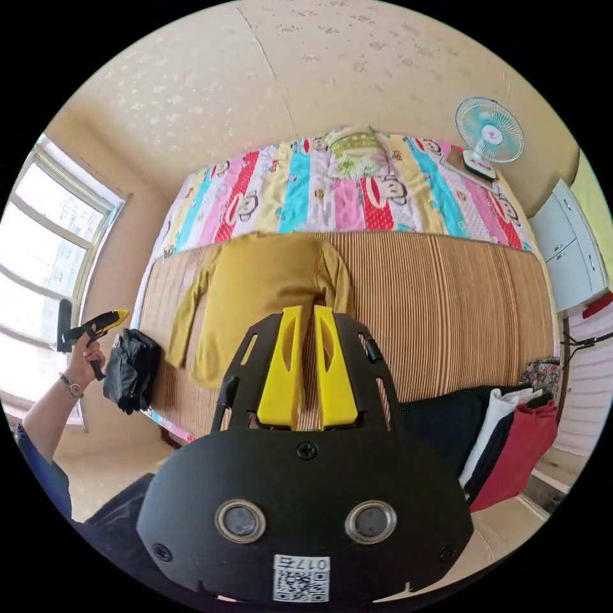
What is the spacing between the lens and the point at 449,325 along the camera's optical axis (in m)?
0.426

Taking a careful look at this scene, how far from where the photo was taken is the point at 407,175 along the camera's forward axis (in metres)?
0.576

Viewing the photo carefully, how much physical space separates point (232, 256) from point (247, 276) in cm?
13.5

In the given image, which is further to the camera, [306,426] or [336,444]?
[306,426]

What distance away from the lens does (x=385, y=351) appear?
46.3 cm

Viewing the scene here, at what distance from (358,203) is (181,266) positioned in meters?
0.863

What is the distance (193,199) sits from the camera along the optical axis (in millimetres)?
889

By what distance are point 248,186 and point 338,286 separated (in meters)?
0.733

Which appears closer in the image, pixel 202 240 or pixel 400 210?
pixel 400 210

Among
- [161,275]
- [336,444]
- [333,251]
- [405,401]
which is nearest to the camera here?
[336,444]

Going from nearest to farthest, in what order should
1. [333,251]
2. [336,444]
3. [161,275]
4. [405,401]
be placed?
[336,444] < [405,401] < [333,251] < [161,275]

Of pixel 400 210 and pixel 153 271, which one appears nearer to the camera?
pixel 400 210

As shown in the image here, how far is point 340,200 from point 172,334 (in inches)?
35.77

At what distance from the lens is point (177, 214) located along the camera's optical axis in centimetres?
89.4

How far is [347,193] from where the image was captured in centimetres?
62.9

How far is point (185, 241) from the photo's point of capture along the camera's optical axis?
793 mm

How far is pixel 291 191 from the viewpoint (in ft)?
2.256

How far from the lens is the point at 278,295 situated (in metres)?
0.563

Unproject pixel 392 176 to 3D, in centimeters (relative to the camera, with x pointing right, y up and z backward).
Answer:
(36.4, 58.1, -58.3)

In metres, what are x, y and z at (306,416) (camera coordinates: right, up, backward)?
(-0.001, -0.296, -0.466)

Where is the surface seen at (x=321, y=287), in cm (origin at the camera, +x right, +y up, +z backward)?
(4.4, 7.9, -54.2)

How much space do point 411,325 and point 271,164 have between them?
1.033 metres

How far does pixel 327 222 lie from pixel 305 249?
14.4 centimetres
